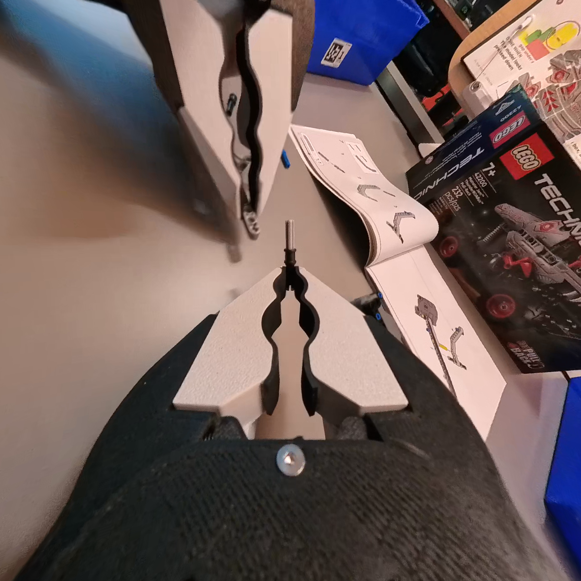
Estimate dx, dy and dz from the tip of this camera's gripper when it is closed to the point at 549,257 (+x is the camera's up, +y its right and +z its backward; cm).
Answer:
(2.1, 27.4, -10.5)

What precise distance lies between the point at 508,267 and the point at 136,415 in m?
0.374

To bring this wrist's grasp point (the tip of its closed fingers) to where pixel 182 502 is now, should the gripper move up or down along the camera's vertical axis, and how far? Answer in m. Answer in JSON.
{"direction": "down", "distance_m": 0.053}

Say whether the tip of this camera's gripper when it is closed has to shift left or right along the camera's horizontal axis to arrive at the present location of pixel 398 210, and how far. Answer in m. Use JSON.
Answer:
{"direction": "right", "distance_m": 0.115}

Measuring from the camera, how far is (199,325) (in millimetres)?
89

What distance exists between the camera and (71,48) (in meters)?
0.173

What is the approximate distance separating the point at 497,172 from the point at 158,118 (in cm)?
32.8

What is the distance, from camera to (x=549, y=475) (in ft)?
0.880

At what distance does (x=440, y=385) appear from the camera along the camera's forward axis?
0.069 meters

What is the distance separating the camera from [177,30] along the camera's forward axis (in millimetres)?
109

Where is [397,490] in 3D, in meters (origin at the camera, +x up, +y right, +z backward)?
(-0.037, 0.020, -0.046)

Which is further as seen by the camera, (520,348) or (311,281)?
(520,348)

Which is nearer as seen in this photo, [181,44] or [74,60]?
[181,44]

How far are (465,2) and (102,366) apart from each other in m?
2.062

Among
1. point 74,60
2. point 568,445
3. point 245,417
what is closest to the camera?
point 245,417

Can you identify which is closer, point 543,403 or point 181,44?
point 181,44

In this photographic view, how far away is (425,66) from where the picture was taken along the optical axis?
5.772 feet

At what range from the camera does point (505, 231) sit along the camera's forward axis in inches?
10.76

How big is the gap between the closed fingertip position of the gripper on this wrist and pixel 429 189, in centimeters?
27.3

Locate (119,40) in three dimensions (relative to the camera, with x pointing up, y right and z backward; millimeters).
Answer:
(202, -138, -197)

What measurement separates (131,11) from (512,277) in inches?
15.33

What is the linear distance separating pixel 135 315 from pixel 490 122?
401 mm

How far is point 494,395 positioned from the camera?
0.270m

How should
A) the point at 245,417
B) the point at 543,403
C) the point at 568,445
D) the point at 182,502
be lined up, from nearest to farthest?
the point at 182,502 < the point at 245,417 < the point at 568,445 < the point at 543,403

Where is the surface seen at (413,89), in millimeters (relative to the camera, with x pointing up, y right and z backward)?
(1623, 989, -1965)

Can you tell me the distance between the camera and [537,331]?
0.293 metres

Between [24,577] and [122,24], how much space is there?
1.087 feet
